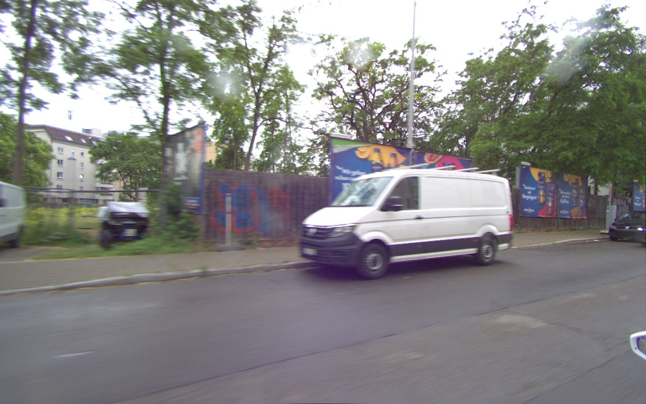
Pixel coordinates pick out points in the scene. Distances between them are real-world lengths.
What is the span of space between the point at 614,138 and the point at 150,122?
23.1m

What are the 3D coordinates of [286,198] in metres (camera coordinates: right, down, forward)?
(-1.29, -0.20, 10.83)

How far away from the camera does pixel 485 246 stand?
8455mm

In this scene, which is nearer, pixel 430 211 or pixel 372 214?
pixel 372 214

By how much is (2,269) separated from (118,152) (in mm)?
76546

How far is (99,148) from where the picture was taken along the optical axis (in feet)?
227

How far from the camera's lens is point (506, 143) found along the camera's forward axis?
783 inches

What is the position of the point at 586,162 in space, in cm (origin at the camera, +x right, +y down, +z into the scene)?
(1407, -220, 1786)

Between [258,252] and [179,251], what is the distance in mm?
2090

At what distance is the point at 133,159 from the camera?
2720 inches

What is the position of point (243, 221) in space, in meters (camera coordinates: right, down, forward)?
(-2.53, 0.49, 10.16)

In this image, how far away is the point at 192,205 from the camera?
10.0 meters

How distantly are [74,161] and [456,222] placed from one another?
91.3m

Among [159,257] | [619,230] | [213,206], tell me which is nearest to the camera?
[159,257]

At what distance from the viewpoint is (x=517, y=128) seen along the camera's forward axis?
65.4ft

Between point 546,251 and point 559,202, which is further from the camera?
point 559,202

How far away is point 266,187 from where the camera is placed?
10464 mm

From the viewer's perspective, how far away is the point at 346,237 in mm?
6559

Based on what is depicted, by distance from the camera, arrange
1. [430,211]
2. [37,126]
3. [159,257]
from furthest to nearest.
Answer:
[37,126] > [159,257] > [430,211]

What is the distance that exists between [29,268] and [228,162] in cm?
2587

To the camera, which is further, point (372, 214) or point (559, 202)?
point (559, 202)

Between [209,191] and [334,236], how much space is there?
4.82 m

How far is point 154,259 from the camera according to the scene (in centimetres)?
784
